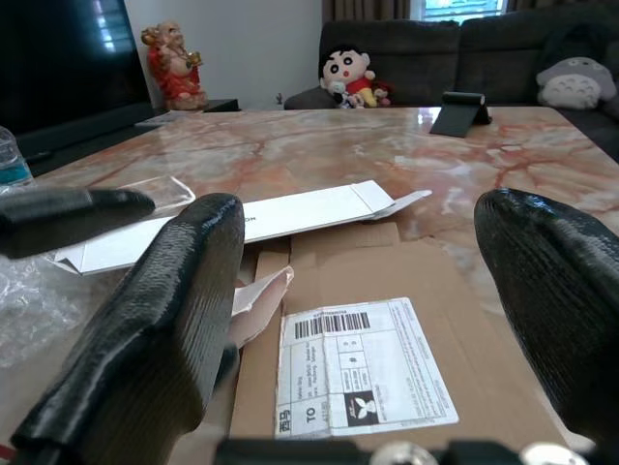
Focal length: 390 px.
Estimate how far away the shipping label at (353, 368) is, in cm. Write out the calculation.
Actual size ≈ 9.1 cm
Edge pixels: (278, 377), (435, 360)
Apparent size = √((435 − 278)² + (377 − 360)²) = 158 px
Depth = focal length × actual size / apparent size = 390 × 9.1 / 158 = 22.5 cm
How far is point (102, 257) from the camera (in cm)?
30.8
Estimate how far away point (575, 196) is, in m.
0.43
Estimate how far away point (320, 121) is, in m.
0.84
